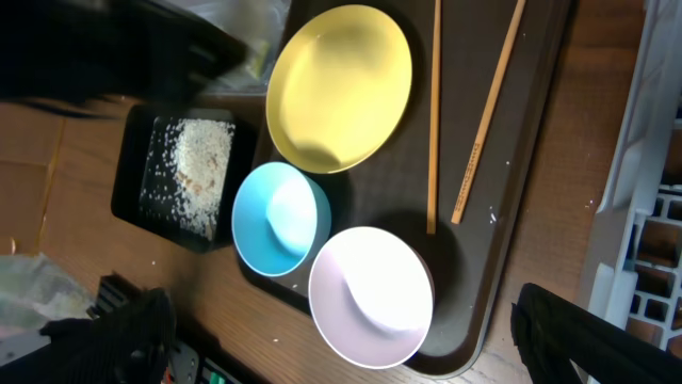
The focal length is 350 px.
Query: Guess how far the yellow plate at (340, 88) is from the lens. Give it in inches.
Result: About 15.2 inches.
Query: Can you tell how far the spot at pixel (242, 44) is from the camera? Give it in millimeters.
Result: About 293 millimeters.
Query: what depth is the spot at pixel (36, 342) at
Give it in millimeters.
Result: About 358 millimeters.
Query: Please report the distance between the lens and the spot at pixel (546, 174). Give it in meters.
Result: About 0.275 meters.
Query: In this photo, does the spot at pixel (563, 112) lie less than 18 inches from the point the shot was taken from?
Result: Yes.
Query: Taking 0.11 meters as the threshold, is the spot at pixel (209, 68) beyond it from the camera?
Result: Yes.
